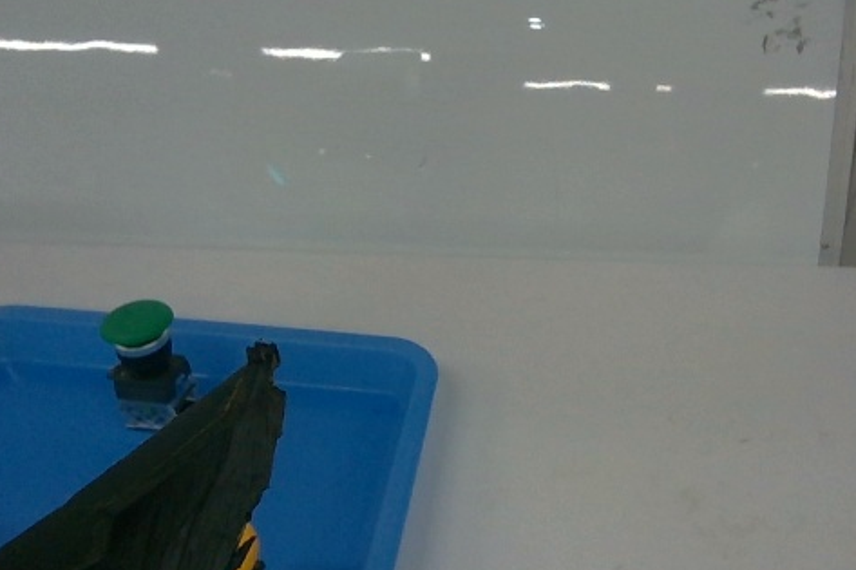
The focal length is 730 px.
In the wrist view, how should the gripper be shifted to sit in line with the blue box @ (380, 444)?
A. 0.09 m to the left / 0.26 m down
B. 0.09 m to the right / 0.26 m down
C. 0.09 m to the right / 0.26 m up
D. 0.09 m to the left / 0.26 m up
A. 0.09 m to the left / 0.26 m down
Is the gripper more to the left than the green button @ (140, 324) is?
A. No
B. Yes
A. No
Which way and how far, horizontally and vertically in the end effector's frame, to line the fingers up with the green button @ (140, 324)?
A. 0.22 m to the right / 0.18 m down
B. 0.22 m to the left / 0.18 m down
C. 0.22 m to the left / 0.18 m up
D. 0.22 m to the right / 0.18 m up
B. 0.22 m to the left / 0.18 m down
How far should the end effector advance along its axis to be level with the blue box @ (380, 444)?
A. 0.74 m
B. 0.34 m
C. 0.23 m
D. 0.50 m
C. 0.23 m
